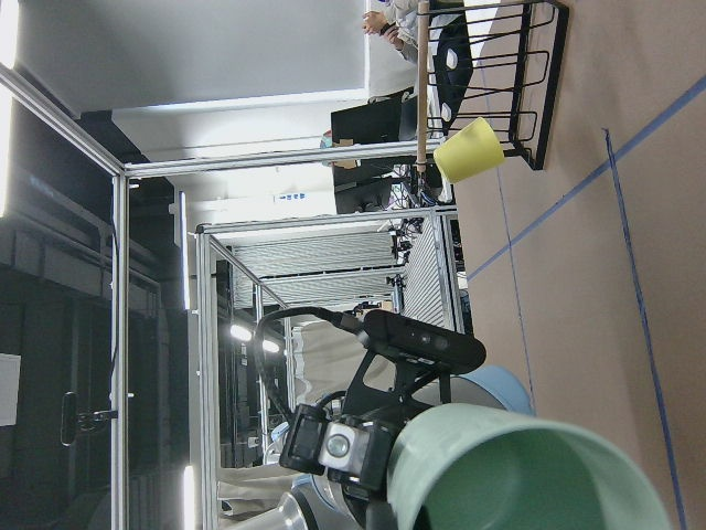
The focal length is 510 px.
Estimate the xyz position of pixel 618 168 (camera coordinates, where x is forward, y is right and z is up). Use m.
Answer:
(0.560, 0.290, 0.104)

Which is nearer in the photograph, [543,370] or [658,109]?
[658,109]

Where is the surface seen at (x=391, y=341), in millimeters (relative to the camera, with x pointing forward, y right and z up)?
(325, 23, -50)

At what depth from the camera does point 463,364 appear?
0.336 m

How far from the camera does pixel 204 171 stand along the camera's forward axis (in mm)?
1433

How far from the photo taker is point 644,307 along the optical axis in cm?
53.5

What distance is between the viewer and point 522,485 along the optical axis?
0.273m

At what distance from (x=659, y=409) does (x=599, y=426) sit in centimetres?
15.5

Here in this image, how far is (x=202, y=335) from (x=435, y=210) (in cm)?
104.6

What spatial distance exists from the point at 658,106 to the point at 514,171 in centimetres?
41.8

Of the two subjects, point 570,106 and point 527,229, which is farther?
point 527,229

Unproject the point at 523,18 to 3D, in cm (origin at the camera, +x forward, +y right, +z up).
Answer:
(76.8, 25.5, 37.0)

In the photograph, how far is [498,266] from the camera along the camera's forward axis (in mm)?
1053

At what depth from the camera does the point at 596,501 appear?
0.242 m

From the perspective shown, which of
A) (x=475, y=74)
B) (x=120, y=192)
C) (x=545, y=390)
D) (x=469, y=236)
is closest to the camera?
(x=545, y=390)

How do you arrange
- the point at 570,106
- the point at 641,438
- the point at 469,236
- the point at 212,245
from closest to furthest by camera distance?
the point at 641,438, the point at 570,106, the point at 469,236, the point at 212,245

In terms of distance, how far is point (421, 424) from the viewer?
246mm

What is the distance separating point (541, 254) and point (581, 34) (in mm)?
329

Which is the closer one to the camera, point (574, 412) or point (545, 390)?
point (574, 412)

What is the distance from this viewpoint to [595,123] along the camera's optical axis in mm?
599

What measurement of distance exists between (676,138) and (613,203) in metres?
0.129

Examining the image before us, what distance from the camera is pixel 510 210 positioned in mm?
945

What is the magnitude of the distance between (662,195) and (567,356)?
33.0 centimetres
